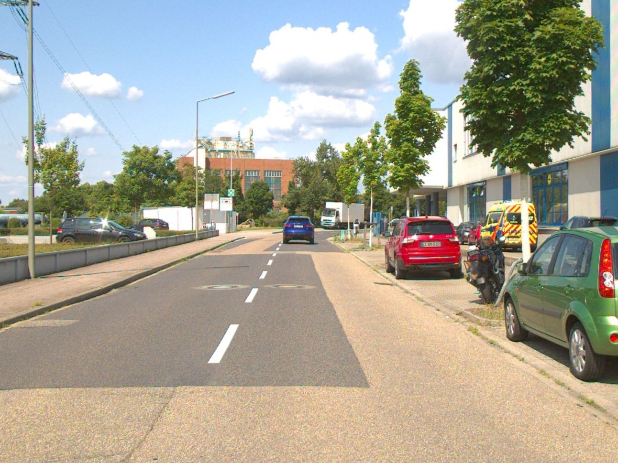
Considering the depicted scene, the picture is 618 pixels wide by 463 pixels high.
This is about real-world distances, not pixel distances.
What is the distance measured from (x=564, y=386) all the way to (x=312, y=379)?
8.13 ft

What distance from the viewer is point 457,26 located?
43.1 ft

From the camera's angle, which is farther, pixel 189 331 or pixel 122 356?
pixel 189 331

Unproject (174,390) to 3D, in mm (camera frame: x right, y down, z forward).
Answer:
(-1221, 1379, 7052)

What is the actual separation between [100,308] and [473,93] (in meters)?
7.53

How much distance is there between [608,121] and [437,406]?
26.1 meters

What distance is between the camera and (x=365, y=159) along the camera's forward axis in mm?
39255

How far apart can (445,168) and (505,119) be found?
178ft

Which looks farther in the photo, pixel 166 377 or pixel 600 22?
pixel 600 22

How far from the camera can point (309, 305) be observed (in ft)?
47.2

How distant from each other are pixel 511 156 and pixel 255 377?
6401 mm

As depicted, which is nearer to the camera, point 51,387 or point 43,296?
point 51,387

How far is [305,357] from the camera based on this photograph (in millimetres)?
8708

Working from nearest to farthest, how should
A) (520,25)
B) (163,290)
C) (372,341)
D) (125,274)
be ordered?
1. (372,341)
2. (520,25)
3. (163,290)
4. (125,274)

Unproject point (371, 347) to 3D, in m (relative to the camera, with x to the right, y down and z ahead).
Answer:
(0.78, 1.38, 9.65)

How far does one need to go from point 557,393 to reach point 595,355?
581 mm

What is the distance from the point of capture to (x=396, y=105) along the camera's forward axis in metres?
25.5

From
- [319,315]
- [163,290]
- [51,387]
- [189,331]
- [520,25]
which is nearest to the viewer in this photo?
[51,387]

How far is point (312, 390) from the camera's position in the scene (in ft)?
23.5

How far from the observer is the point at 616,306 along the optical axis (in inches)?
289

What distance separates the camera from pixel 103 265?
25.1 metres

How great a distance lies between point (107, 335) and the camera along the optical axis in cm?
1055

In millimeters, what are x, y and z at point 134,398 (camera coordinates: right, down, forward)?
(-1513, 1381, 6749)
